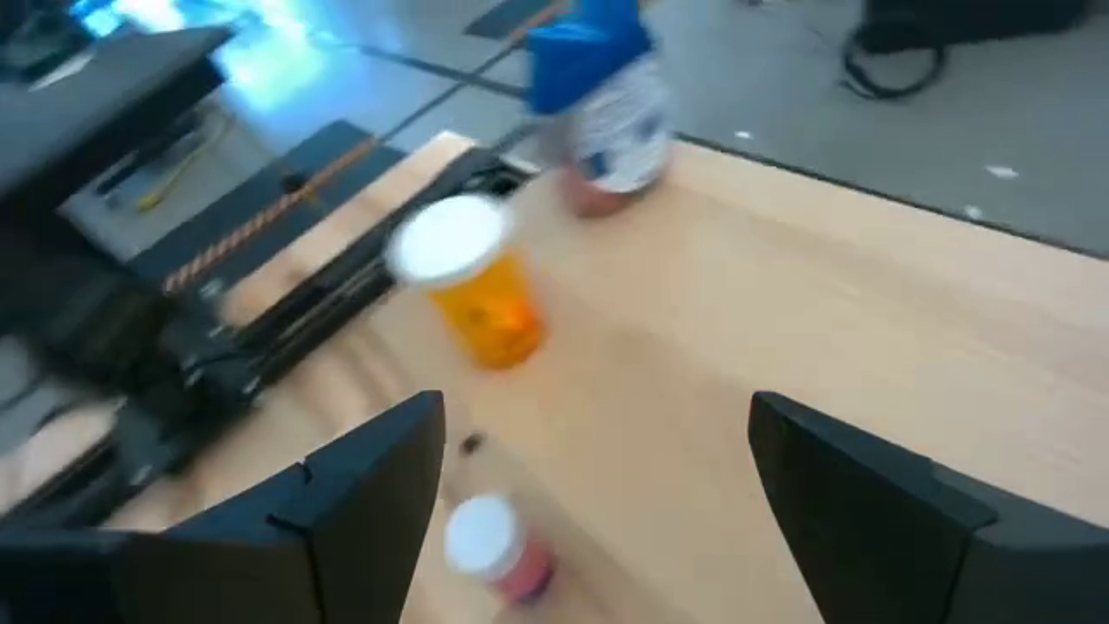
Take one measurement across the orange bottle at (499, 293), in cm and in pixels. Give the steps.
True span: about 7.7 cm
Edges: (422, 210), (541, 339)
Apparent span = sqrt((541 - 422)^2 + (339 - 210)^2) = 176 px
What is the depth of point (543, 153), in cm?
28.3
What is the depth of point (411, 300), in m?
0.301
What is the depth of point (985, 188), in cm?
146.2
